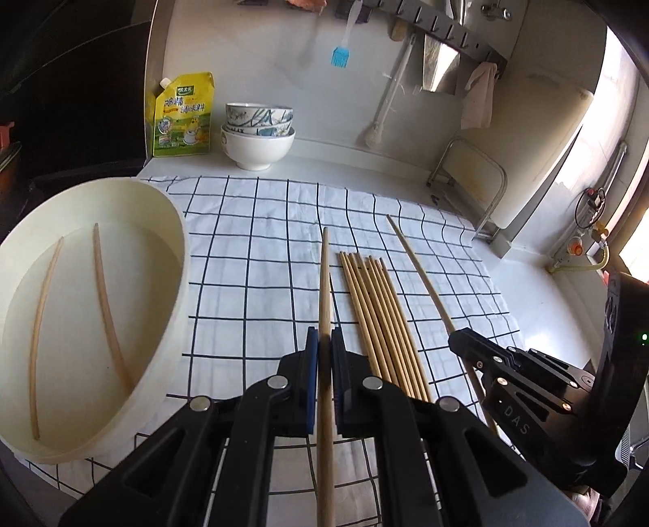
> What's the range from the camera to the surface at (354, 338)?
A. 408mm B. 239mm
B
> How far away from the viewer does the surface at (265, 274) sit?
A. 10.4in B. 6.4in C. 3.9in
A
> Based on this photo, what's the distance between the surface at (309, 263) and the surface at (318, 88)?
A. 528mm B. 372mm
B
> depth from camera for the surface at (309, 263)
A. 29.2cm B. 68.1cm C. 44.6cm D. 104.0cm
A
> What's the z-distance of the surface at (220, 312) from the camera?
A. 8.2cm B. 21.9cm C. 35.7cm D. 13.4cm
B
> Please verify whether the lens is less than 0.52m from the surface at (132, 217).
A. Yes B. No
A
